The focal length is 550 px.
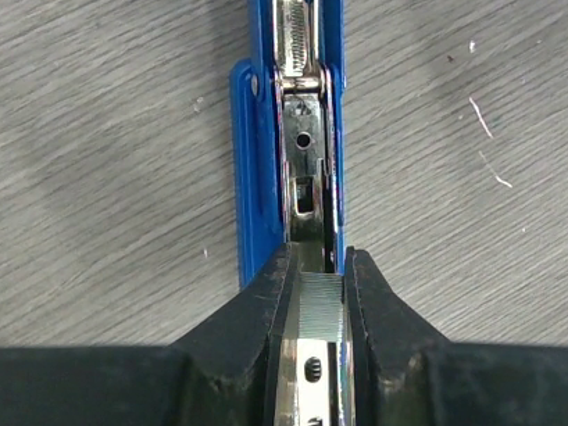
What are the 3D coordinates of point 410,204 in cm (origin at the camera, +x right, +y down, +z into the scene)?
(4.5, -0.3, 19.1)

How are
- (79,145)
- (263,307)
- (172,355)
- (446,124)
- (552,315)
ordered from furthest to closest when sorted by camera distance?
(552,315) → (446,124) → (79,145) → (263,307) → (172,355)

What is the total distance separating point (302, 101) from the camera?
0.15 meters

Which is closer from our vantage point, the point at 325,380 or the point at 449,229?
the point at 325,380

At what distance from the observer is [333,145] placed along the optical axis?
0.495 feet

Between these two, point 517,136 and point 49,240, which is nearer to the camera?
point 49,240

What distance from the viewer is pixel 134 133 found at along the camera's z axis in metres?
0.17

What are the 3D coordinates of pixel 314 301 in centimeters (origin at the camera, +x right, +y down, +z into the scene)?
(0.8, 2.3, 14.3)

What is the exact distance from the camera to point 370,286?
0.11 m

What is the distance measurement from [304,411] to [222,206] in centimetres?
6.9

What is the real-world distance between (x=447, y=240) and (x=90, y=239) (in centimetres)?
12.3

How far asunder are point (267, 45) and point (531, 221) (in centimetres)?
12.5

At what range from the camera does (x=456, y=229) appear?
0.20 meters

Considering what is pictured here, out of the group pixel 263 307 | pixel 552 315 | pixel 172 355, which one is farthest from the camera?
pixel 552 315

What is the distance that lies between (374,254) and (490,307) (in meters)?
0.06

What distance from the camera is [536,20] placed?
18.2 cm

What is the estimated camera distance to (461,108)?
18.5 centimetres

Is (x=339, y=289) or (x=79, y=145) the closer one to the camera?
(x=339, y=289)

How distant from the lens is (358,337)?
0.09m

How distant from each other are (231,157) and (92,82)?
0.151ft

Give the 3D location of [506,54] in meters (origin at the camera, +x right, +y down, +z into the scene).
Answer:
(0.078, -0.055, 0.183)

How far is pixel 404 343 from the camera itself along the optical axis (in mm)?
81

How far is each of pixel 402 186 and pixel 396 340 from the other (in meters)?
0.11
